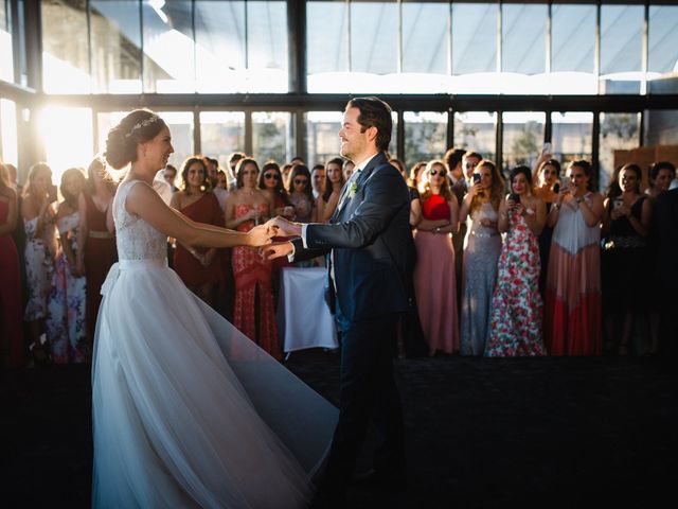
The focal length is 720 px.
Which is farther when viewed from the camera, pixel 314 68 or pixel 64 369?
pixel 314 68

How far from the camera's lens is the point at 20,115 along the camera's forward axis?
1094cm

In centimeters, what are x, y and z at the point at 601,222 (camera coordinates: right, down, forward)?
(255, -31, 704)

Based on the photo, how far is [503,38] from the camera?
11578mm

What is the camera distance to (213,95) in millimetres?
11148

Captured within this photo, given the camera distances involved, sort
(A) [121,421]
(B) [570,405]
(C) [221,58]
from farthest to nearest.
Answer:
1. (C) [221,58]
2. (B) [570,405]
3. (A) [121,421]

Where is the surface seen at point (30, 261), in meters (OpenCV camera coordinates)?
(-2.86, 0.06, 6.69)

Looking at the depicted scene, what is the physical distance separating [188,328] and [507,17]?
32.7 feet

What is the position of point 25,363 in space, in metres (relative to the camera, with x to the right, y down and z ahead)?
(-2.87, 1.00, 6.63)

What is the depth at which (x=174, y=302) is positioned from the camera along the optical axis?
321 centimetres

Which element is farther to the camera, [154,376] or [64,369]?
[64,369]

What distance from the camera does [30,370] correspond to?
6.42 m

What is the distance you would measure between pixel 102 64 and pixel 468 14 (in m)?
5.85

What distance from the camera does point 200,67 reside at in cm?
1134

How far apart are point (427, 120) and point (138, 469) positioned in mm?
9228

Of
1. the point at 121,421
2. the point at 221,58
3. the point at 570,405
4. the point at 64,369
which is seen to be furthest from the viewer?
the point at 221,58

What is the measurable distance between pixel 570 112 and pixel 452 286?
225 inches

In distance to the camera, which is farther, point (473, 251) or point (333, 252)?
point (473, 251)

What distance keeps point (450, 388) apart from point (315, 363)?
57.9 inches

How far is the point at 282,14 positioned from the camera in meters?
11.5

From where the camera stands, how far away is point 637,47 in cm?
1162

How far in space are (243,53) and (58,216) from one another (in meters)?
5.57

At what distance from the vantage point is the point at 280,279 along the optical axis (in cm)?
691
